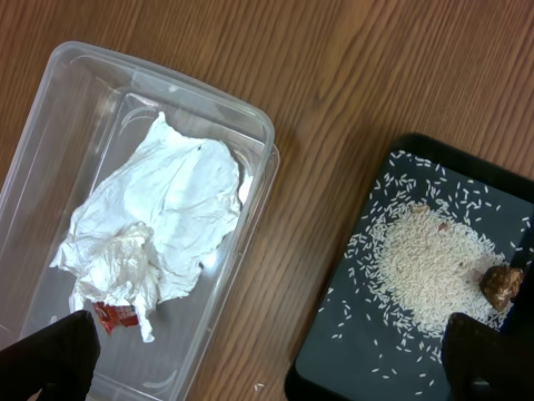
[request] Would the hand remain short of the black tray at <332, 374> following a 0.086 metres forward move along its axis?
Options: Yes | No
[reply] Yes
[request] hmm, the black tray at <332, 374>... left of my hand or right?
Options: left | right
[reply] right
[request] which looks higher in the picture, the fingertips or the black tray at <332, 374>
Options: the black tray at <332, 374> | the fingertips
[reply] the fingertips
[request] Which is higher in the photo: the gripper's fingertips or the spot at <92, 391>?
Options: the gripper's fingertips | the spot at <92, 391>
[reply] the gripper's fingertips
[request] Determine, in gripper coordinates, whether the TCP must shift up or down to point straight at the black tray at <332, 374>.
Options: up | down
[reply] down
